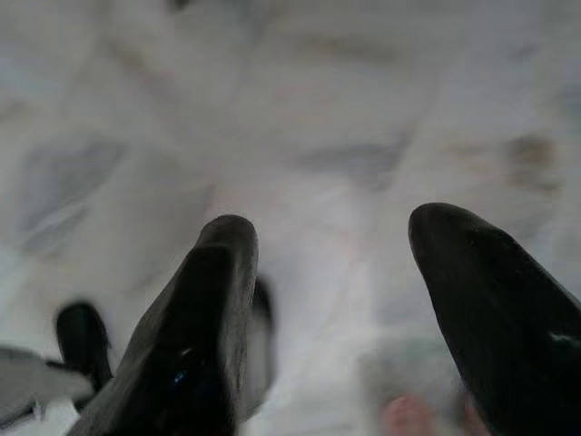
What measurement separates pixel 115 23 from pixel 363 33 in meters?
0.53

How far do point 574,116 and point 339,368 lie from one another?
0.73m

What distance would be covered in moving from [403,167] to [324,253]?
222 mm

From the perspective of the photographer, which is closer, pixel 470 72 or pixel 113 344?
pixel 113 344

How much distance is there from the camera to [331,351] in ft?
1.96

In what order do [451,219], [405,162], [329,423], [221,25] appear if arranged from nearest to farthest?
[451,219] < [329,423] < [405,162] < [221,25]

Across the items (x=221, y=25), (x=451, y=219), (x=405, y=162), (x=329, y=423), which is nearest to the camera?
(x=451, y=219)

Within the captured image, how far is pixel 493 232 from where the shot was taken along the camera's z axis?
0.07 metres

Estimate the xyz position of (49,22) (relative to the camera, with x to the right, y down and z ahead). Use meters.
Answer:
(-0.522, -0.416, 0.781)

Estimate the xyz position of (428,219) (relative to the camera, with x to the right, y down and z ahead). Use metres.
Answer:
(0.035, 0.001, 0.094)

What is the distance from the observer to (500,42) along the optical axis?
0.80 metres

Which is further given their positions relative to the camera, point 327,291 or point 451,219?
point 327,291

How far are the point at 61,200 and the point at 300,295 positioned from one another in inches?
17.96

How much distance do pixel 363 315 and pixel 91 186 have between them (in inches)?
20.82

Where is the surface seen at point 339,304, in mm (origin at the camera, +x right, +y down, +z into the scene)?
(78, 148, 606)

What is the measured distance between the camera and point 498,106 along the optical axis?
78.1 centimetres

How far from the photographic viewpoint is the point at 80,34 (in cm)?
77.4

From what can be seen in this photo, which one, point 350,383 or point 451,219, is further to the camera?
point 350,383

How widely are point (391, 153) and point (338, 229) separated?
0.19 m

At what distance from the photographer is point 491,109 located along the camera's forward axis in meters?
0.78

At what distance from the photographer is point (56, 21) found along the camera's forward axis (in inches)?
30.74

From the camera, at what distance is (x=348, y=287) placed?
1.999 feet

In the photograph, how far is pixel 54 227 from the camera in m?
0.64
